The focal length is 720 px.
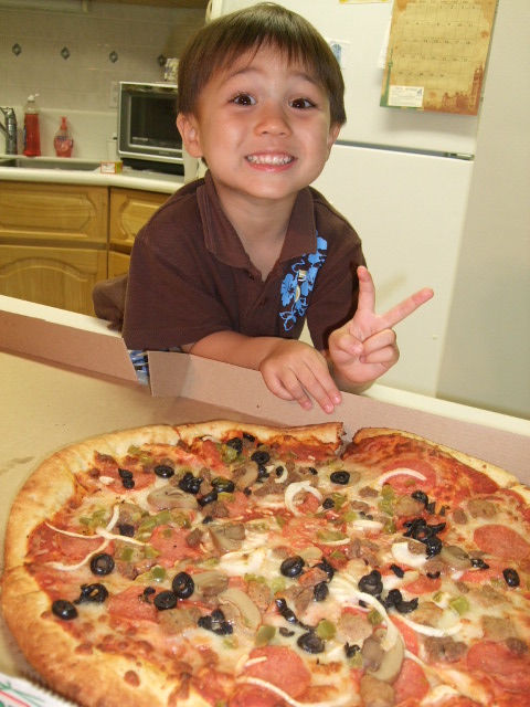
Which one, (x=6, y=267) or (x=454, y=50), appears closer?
(x=454, y=50)

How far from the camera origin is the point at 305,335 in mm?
2816

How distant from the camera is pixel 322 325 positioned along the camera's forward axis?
5.65 ft

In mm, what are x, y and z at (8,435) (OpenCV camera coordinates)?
(-460, 147, 1284)

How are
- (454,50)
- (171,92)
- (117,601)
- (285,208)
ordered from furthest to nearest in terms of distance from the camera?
(171,92) > (454,50) > (285,208) > (117,601)

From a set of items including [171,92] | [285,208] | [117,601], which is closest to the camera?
[117,601]

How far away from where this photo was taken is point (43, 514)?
1.07m

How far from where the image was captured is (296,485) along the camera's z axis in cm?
119

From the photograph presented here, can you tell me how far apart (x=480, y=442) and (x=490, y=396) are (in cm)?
155

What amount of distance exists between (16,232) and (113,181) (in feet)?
1.96

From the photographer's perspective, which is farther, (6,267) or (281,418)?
(6,267)

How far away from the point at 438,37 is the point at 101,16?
258 centimetres

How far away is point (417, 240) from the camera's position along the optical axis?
2580mm

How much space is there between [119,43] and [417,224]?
2.66 meters

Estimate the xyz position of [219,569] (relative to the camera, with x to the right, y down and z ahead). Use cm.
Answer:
(-6, 30, 99)

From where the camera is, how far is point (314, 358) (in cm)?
135

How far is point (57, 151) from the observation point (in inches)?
169

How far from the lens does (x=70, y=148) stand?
4305 mm

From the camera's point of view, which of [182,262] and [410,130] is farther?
[410,130]

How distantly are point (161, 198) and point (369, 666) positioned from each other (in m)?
3.02

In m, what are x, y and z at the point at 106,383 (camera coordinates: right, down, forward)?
(-0.33, 0.06, 1.50)

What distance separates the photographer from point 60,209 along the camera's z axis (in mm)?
3695

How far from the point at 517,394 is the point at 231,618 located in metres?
2.10
